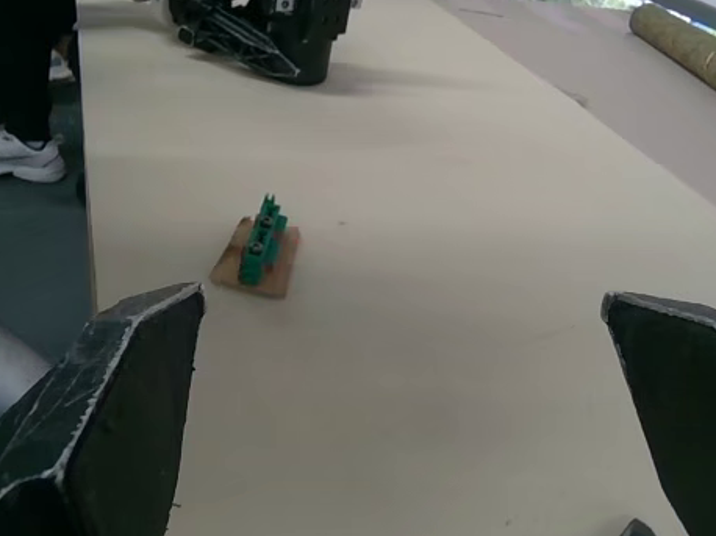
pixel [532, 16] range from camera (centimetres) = 76.5
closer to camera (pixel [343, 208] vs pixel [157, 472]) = pixel [157, 472]
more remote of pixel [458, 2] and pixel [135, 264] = pixel [458, 2]
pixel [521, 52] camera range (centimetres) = 61.2
